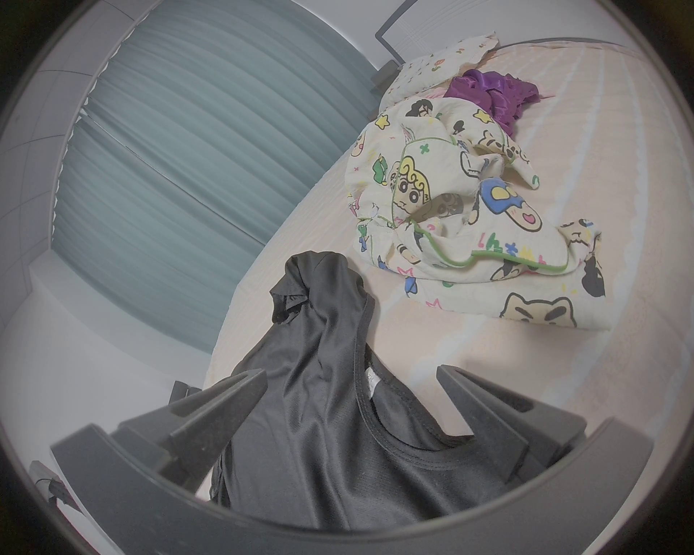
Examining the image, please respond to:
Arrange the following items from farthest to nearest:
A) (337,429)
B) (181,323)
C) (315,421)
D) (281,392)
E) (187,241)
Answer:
1. (181,323)
2. (187,241)
3. (281,392)
4. (315,421)
5. (337,429)

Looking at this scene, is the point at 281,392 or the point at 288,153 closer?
the point at 281,392

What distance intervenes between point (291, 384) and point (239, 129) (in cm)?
157.8

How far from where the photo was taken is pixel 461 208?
0.127 meters

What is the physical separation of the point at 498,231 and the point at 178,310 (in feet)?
7.815

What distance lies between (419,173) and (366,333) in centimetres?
14.6

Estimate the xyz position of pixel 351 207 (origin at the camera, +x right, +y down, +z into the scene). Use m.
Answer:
(0.009, -0.117, 0.297)

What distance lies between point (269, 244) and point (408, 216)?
3.589 ft

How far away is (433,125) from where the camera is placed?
0.131 metres

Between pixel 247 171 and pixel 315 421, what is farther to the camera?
pixel 247 171

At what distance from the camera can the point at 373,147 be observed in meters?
0.240

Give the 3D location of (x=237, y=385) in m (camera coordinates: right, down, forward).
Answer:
(-0.047, 0.047, 0.068)

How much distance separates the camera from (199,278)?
1.463 m

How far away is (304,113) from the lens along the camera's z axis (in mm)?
1070

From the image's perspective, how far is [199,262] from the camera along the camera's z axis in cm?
139.5

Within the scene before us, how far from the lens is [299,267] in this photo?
303 millimetres

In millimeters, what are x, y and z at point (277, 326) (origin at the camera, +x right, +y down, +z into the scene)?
(-132, 91, 338)

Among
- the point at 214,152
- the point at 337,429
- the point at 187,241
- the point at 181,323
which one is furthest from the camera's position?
the point at 181,323

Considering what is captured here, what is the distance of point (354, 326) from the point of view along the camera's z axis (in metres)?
0.189

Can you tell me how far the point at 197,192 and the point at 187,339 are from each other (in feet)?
5.527

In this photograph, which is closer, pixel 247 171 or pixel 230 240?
pixel 247 171

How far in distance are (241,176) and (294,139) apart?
0.480 metres

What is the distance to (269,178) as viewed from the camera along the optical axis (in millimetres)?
1245
